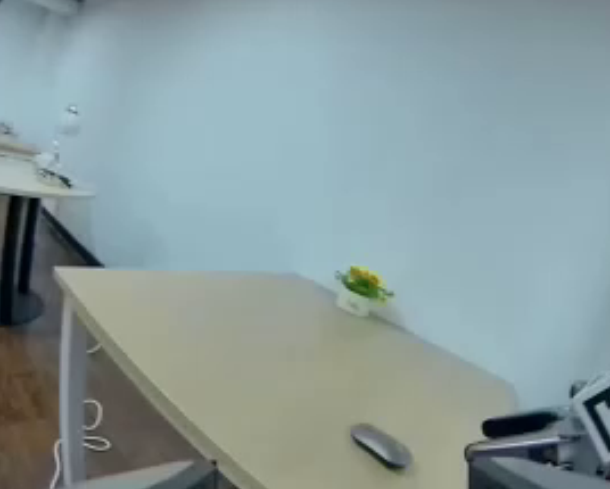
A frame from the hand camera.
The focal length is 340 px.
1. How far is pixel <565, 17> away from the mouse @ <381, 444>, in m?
1.601 metres
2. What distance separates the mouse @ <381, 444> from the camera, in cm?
46.5 centimetres
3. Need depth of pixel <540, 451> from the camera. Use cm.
22.9 centimetres
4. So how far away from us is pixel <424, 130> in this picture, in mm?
1300 millimetres
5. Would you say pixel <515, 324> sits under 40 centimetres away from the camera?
No
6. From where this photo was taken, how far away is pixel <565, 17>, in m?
1.017 metres
